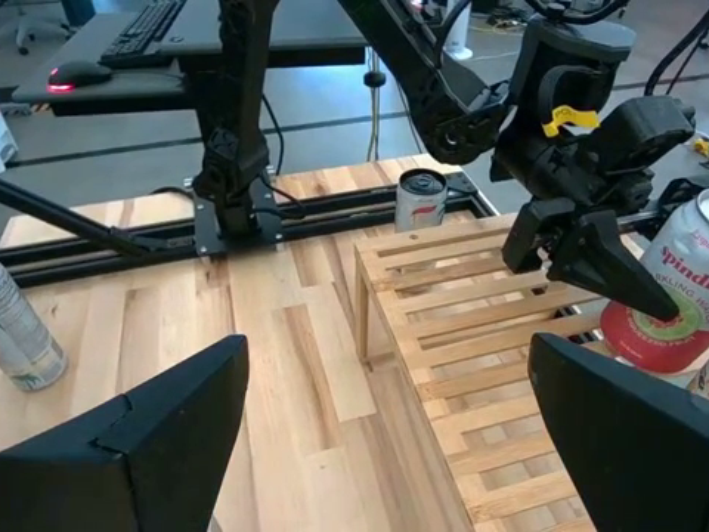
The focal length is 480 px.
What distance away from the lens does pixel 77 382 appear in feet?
1.735

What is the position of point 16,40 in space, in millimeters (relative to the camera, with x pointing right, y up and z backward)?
(-2919, 1949, -4043)

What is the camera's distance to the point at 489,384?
0.332 metres

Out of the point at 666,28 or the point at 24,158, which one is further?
the point at 666,28

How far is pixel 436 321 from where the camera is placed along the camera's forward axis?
375 millimetres

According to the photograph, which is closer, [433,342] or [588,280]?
[588,280]

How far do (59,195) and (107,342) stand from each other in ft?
6.837

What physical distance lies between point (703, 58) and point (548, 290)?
170.54 inches

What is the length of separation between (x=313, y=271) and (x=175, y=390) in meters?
0.591

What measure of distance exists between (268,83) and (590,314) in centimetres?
323.9

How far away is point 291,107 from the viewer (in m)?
2.955

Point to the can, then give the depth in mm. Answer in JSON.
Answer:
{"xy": [708, 281], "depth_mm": 265}

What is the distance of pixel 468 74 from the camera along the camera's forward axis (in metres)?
0.425

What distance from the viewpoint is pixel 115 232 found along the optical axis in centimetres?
63.6

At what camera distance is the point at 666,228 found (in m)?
0.286

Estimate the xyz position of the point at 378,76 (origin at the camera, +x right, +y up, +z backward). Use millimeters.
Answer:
(67, 525, -1319)

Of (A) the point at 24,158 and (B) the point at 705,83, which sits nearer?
(A) the point at 24,158

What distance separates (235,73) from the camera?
0.512m
